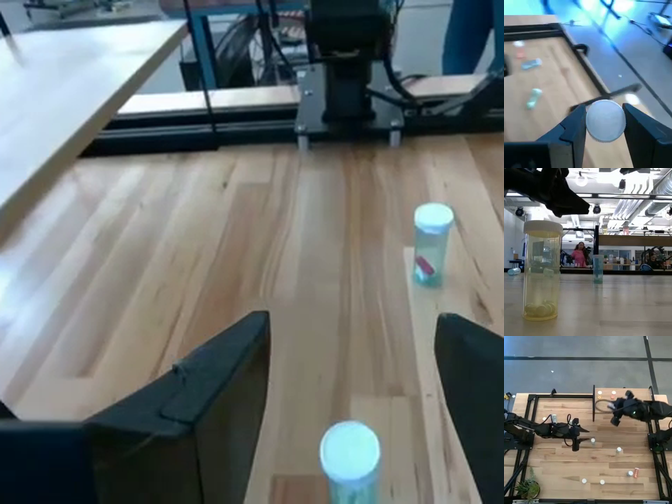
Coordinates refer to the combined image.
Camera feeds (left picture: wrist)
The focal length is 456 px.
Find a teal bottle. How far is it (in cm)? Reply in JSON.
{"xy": [350, 457], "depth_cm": 19.4}
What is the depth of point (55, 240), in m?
0.437
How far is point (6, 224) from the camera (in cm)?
21.5
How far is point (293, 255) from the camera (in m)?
0.392
